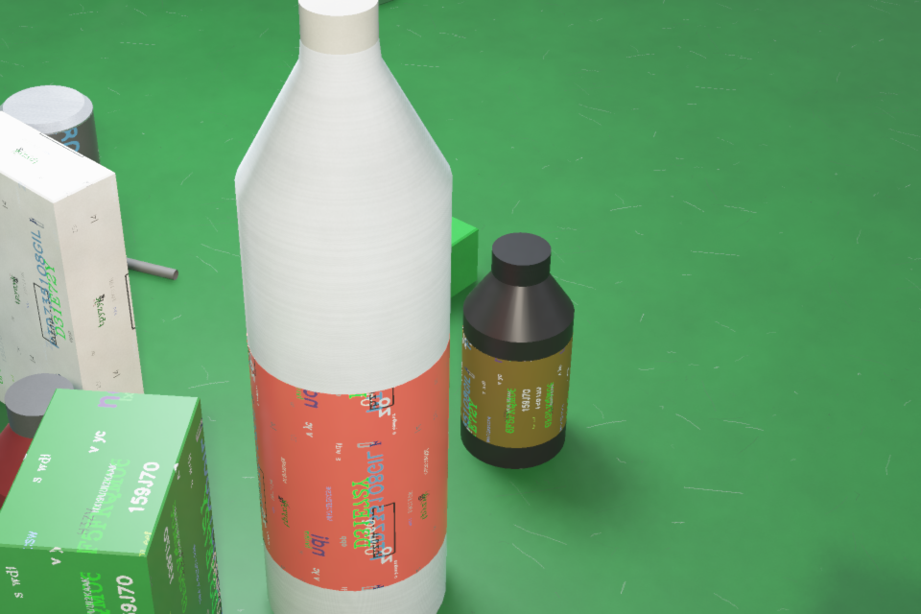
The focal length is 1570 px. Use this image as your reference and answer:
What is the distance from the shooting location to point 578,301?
969 millimetres

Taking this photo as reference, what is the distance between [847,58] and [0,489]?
0.796m

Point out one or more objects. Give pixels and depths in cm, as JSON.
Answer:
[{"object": "box", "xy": [62, 268], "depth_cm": 76.3}]

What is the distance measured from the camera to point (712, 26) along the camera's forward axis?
1285mm

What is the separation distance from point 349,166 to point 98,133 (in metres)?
0.575

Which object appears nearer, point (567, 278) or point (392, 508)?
point (392, 508)

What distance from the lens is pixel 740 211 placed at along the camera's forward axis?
3.466 feet

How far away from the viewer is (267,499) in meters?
0.710

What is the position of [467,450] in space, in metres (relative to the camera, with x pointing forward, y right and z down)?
(0.855, 0.004, 0.078)

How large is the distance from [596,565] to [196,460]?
239 millimetres

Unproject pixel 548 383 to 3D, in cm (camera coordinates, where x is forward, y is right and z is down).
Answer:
(81.5, 4.5, 4.0)

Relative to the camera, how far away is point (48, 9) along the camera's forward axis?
1.290 metres

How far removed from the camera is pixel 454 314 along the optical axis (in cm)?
95.7

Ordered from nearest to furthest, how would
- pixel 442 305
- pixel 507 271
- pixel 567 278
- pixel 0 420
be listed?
pixel 442 305, pixel 507 271, pixel 0 420, pixel 567 278

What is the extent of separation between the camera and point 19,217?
76.9 cm

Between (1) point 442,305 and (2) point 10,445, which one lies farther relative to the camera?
(2) point 10,445

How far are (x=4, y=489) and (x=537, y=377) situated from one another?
27.0 centimetres

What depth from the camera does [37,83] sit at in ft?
3.890
